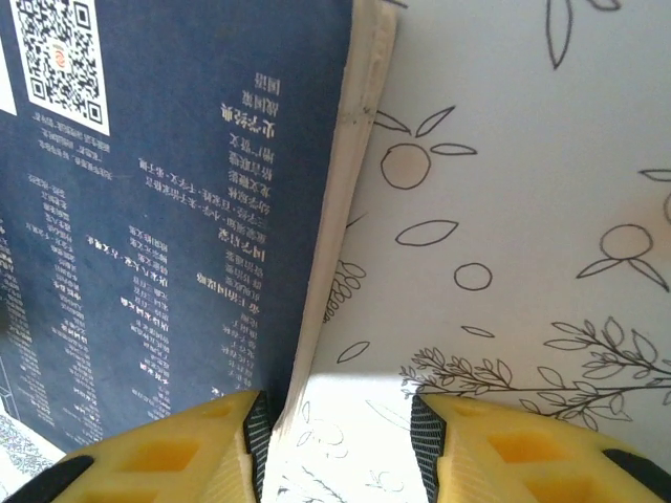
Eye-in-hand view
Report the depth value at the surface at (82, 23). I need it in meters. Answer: About 0.079 m
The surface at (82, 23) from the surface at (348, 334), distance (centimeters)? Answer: About 8.2 cm
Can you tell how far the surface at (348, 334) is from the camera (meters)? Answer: About 0.088 m
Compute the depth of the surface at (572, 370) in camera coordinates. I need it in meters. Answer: About 0.070 m
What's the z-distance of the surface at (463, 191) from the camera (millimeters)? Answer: About 65 mm
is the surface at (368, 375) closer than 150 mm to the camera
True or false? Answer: True
